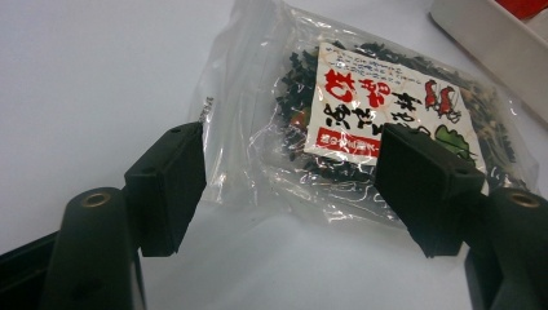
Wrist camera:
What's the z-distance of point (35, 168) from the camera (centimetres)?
In this image, the depth of point (35, 168) is roughly 14.3cm.
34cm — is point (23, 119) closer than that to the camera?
Yep
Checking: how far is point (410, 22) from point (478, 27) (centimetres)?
The 3D distance between point (410, 22) and point (478, 27) comes to 6.3cm.
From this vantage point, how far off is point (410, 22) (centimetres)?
From the lens, point (410, 22) is about 29.9cm away.
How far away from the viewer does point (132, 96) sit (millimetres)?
From the lens, point (132, 96) is about 175mm away.
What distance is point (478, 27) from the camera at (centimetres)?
Point (478, 27) lies at roughly 27.3cm from the camera.
